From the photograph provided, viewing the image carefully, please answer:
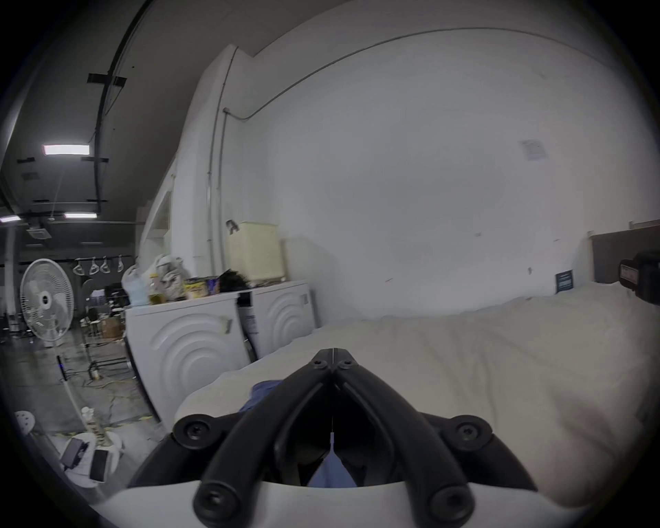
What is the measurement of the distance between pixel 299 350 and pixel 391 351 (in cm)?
44.2

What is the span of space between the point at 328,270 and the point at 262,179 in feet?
4.133

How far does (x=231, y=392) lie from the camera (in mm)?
525

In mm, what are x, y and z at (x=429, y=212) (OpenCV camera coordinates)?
(647, -338, 1150)

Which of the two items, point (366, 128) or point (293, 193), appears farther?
point (293, 193)

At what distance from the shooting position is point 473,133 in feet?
3.039

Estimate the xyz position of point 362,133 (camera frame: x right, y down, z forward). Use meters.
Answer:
(0.260, -1.052, 1.339)

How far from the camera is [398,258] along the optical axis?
4.176ft

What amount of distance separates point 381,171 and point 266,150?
4.545ft

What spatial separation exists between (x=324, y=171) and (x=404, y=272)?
1.037m

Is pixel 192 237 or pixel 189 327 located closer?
pixel 189 327

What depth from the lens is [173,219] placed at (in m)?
1.844

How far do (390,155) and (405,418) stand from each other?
152.6cm

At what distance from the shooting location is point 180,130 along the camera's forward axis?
7.079ft

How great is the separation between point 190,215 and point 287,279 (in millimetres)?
1164

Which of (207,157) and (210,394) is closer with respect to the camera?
(210,394)

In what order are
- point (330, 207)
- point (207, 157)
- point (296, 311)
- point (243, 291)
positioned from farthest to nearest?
point (207, 157)
point (330, 207)
point (296, 311)
point (243, 291)

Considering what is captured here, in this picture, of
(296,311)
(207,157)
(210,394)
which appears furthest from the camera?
(207,157)

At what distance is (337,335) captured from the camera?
1.049 metres

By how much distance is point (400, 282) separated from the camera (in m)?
1.267

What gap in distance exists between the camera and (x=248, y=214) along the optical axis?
2017 millimetres

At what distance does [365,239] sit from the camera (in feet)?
4.556

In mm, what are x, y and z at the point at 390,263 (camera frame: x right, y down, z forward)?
(412, -8, 1301)
